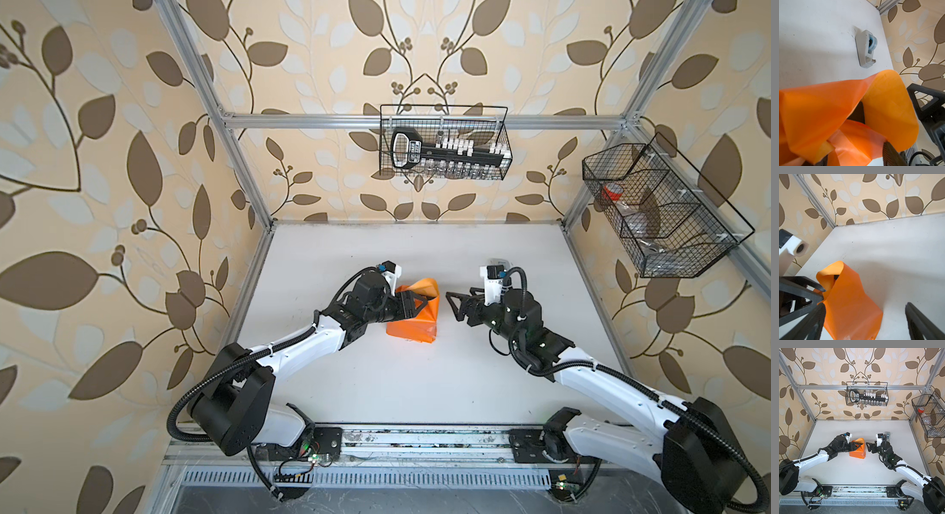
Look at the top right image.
please estimate depth for the grey-white tape dispenser at pixel 865,49
No need to be exact. Reply in plain English.
Approximately 0.36 m.
the grey-white tape dispenser at pixel 865,49 broader than 0.05 m
Return a boolean.
True
